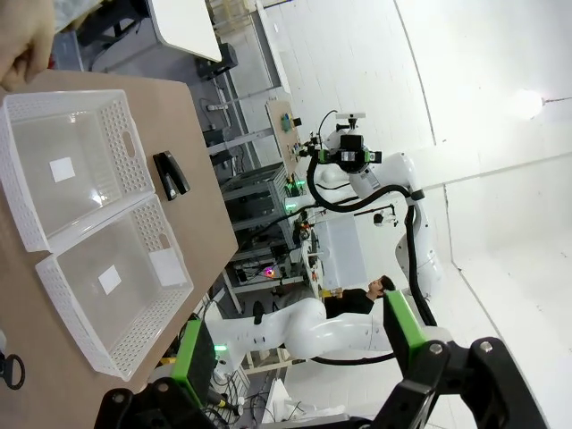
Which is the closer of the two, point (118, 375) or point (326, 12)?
point (118, 375)

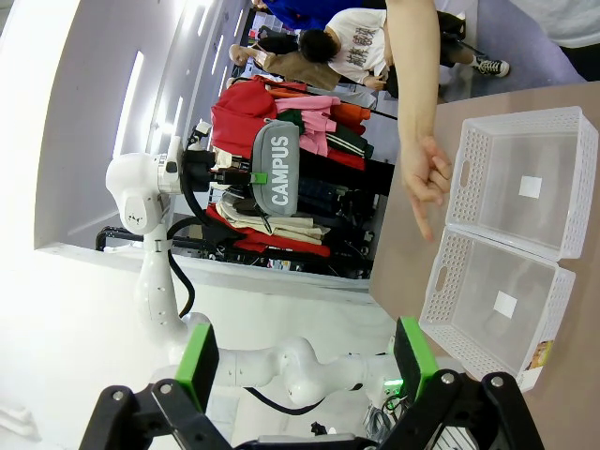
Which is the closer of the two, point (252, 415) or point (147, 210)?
point (147, 210)

